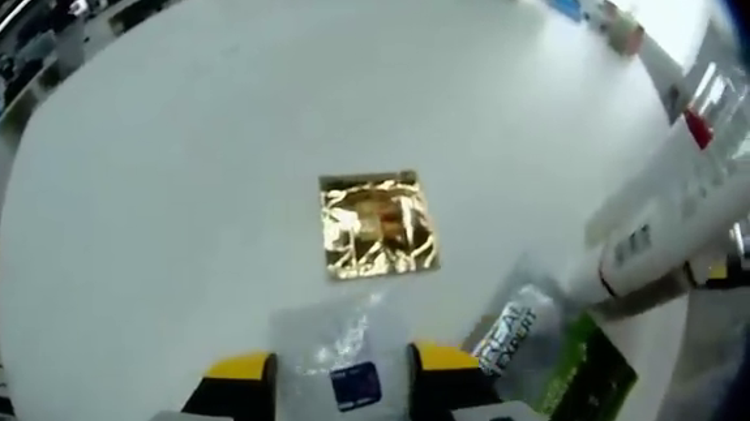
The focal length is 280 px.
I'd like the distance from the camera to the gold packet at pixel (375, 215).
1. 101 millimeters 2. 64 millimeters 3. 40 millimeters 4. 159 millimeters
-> 4. 159 millimeters
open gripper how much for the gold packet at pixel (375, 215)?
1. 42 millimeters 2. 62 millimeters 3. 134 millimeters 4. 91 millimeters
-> 2. 62 millimeters
